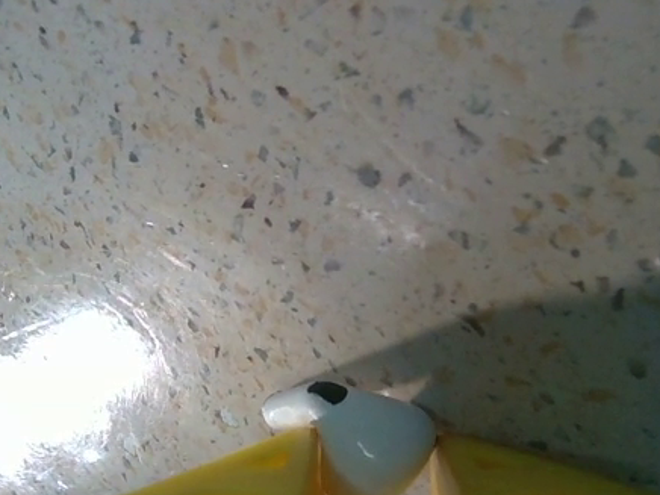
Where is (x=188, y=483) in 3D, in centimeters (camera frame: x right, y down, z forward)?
(-1.7, 2.9, 7.4)

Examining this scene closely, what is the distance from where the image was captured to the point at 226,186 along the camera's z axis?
0.316ft

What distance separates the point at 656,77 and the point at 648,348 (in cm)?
3.1

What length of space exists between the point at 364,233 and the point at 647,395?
0.04 metres

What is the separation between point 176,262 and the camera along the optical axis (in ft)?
0.36

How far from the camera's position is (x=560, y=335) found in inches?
2.86

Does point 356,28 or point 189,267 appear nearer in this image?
point 356,28

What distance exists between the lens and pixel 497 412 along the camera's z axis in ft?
0.27

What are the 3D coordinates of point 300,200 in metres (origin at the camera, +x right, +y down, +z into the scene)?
(-0.004, -0.007, 0.089)

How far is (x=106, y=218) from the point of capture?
0.385 feet

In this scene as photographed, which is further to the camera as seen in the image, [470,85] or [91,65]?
[91,65]

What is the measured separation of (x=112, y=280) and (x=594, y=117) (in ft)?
0.32

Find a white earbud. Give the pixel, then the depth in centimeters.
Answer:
(358, 439), 8.5 centimeters

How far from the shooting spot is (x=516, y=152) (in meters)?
0.07

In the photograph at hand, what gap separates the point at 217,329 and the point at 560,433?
0.203 ft

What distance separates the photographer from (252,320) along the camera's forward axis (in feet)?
0.34

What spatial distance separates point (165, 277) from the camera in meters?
0.11

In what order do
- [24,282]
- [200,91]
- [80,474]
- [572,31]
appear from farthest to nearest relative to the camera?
[80,474], [24,282], [200,91], [572,31]

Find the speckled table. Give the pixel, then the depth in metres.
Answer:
[494,99], 0.067 metres
